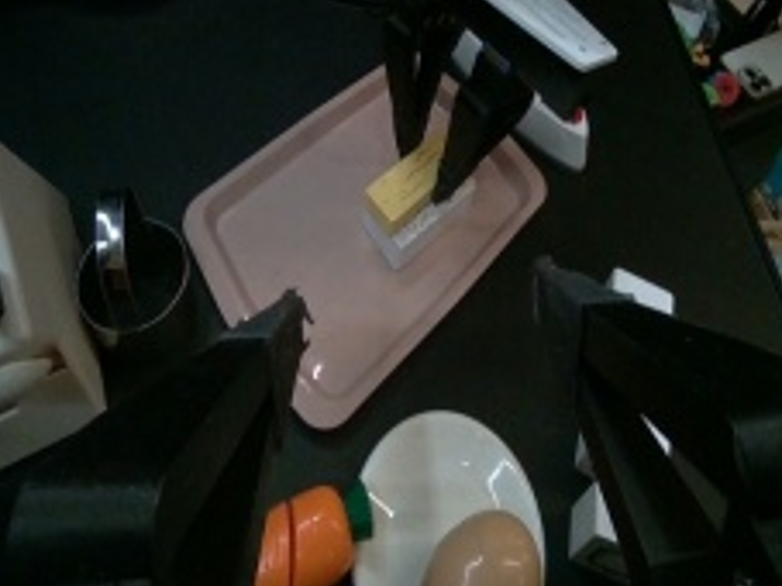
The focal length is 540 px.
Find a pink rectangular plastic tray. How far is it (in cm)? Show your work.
Location: (280, 225)
Edge pixels: (270, 141), (446, 317)
Apparent size = √((446 - 270)² + (317 - 141)²) = 249 px
Real size ≈ 17.5 cm
Depth = focal length · real size / apparent size = 540 · 17.5 / 249 = 38.0 cm
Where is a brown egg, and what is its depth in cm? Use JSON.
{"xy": [480, 577], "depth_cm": 24.4}
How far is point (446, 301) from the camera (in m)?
0.374
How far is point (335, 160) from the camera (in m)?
0.436
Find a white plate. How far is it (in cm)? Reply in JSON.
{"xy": [401, 515], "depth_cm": 30.2}
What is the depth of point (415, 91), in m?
0.311
